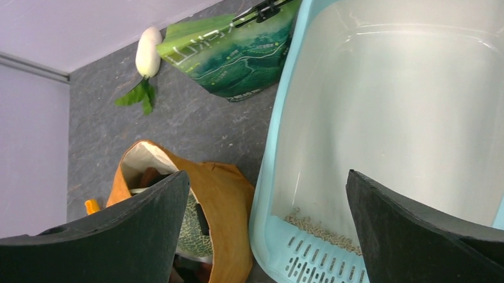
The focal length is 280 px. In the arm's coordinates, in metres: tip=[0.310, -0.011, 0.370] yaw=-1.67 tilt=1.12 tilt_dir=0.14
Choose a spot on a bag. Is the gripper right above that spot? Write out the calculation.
Bag: at (221, 190)
Where the gripper would land: (362, 188)
Gap right in the picture ~ -0.160 m
Gap up in the picture ~ -0.003 m
Picture right, in the arm's axes = (cos(yaw), sin(yaw)) = (cos(-1.67), sin(-1.67)) = (-0.099, -0.995)
Picture up, in the arm's axes = (-sin(yaw), cos(yaw)) = (0.995, -0.099)
Move = gap right * picture right + gap up * picture up = -0.160 * (-0.099, -0.995) + (-0.003) * (0.995, -0.099) = (0.013, 0.159) m
New position = tip + move = (0.310, -0.011) + (0.013, 0.159) = (0.323, 0.148) m
Distance to move = sqrt(0.013**2 + 0.159**2) = 0.160 m
Lined up (within 0.02 m)? 0.160 >= 0.02, so no
